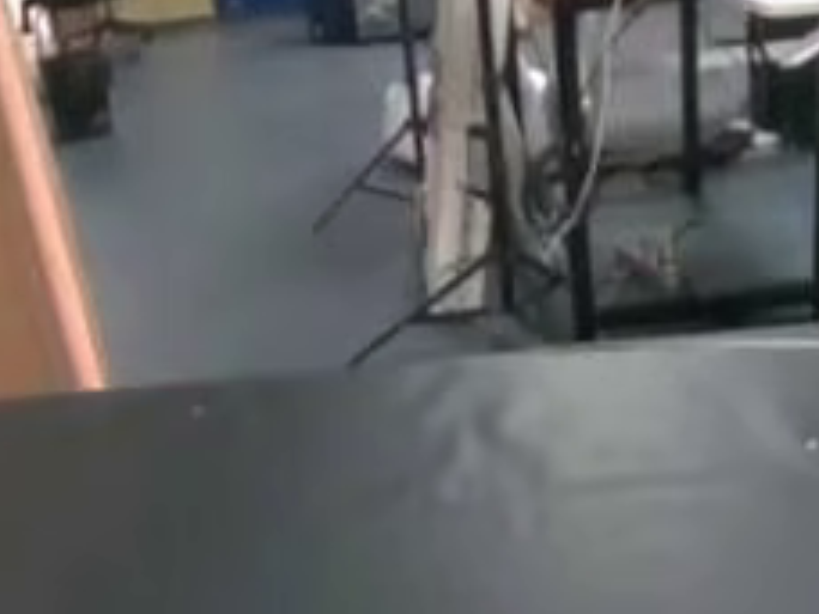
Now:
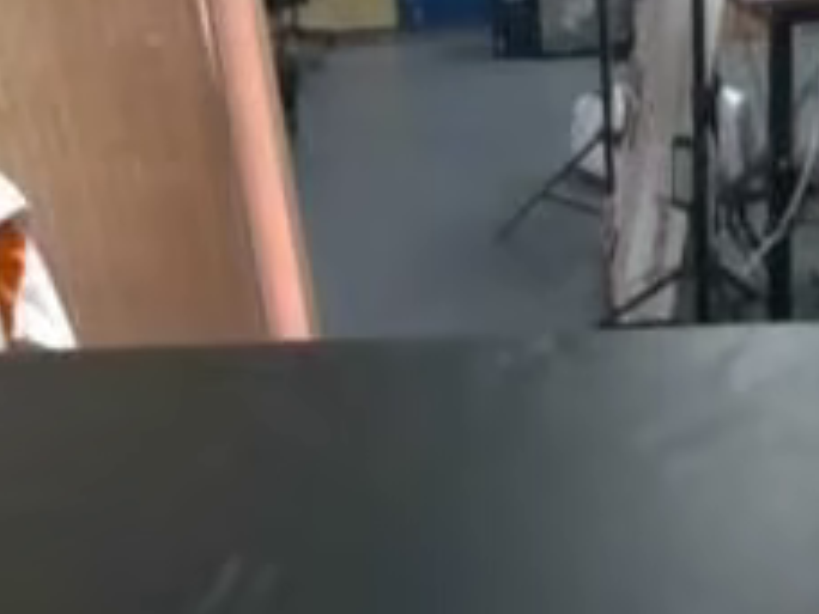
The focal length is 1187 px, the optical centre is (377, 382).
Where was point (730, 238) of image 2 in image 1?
[530, 223]
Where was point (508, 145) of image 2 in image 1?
[322, 135]
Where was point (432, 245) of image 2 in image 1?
[246, 242]
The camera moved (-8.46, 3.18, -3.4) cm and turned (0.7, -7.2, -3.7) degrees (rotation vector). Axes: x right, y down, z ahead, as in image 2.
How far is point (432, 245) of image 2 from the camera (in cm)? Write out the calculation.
In image 1: (246, 242)
Lens distortion: small
With the camera's turn undone = (246, 242) rotated by (-0.7, 7.2, 3.7) degrees = (404, 254)
Disparity in x = 404 − 432 = -28 px
Pixels from centre = 404 − 377 = 27 px
Depth = (focal length × move right − pixels from centre × move ahead) ÷ disparity = (1187 × (-8.46) − 27 × (-3.4)) ÷ (-28) = (-10042.02 − (-91.8)) ÷ (-28) = -9950.22 ÷ (-28) = 355.4 cm
